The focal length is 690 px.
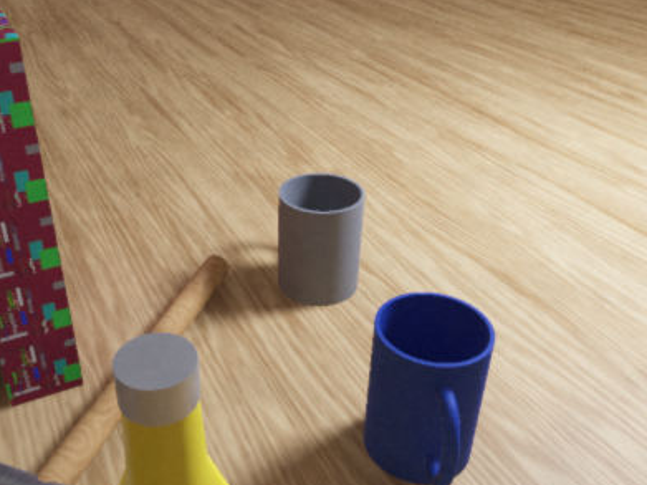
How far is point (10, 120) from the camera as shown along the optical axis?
41.6 cm

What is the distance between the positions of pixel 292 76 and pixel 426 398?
33.76 inches

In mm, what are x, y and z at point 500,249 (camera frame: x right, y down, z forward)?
(183, 7, 749)

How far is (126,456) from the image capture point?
252mm

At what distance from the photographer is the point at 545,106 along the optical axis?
1.106m

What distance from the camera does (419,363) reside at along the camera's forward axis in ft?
1.415

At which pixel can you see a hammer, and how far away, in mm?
(83, 444), 465 mm

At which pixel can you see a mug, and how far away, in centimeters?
[320, 237], 61.0 centimeters

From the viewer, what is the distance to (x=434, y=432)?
1.507 ft

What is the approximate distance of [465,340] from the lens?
0.495 meters

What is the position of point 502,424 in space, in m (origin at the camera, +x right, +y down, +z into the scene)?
(0.132, 0.136, 0.538)

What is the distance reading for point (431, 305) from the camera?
19.54 inches

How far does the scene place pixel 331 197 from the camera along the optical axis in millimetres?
672
